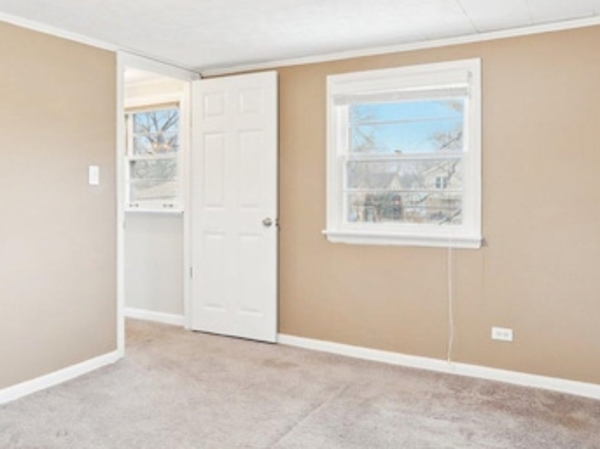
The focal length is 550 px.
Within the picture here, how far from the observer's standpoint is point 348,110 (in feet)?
14.3

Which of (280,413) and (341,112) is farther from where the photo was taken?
(341,112)

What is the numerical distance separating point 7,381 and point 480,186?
335 cm

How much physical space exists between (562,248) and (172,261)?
3315 millimetres

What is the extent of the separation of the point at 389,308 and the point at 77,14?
2.97 metres

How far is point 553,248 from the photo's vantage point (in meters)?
3.68

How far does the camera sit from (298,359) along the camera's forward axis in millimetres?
4268

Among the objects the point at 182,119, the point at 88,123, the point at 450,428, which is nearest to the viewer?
the point at 450,428

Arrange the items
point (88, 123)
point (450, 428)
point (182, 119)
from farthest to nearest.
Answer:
1. point (182, 119)
2. point (88, 123)
3. point (450, 428)

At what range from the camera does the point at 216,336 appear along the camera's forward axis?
4.81 m

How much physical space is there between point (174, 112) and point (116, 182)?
4.65 feet

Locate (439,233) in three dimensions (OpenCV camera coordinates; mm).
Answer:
(998, 55, 4002)

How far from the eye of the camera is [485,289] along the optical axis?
390 cm

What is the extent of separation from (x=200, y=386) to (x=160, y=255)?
1.95 m

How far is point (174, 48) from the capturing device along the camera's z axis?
4.04 meters

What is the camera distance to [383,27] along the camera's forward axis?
358cm

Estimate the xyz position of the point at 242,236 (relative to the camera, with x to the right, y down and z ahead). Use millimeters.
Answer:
(-504, 99, 4681)

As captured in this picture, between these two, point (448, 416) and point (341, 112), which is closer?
point (448, 416)

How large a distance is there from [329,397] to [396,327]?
0.92m

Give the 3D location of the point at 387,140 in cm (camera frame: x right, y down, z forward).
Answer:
(66, -65, 421)

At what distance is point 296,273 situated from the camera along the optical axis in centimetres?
458

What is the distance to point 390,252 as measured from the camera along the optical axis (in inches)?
165

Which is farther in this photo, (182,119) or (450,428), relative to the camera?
(182,119)
